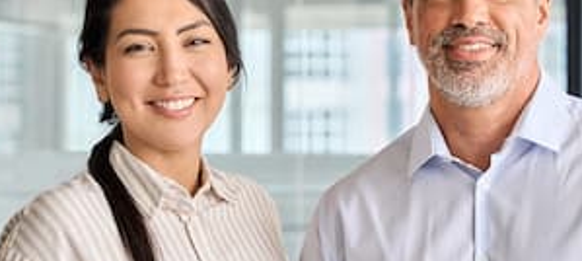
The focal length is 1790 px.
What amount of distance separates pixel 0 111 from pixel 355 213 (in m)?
2.01

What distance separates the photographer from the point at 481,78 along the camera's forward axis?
7.70 ft

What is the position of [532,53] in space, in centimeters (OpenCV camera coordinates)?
(33, -10, 242)

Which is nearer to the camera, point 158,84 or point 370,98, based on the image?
point 158,84

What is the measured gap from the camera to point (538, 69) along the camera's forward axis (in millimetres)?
2478

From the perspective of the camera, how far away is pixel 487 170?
8.01 ft

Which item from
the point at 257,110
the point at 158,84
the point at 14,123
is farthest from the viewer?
the point at 257,110

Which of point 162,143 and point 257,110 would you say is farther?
point 257,110

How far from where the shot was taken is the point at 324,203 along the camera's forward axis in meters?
2.57

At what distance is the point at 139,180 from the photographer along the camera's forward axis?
92.6 inches

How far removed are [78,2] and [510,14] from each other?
8.13ft

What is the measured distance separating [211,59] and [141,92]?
105 millimetres

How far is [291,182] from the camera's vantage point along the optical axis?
5.89m

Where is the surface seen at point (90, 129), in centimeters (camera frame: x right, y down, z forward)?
(-53, 0, 473)

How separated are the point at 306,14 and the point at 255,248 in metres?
3.57

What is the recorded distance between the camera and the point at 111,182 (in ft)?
7.65

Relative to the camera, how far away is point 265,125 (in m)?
5.80

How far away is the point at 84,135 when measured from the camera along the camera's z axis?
472cm

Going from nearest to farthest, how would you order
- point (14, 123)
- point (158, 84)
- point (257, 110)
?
point (158, 84) < point (14, 123) < point (257, 110)

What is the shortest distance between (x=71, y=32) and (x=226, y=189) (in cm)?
222

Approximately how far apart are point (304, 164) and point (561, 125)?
3.58 m

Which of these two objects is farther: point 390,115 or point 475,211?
point 390,115

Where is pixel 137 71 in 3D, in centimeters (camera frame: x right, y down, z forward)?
(-20, -8, 232)
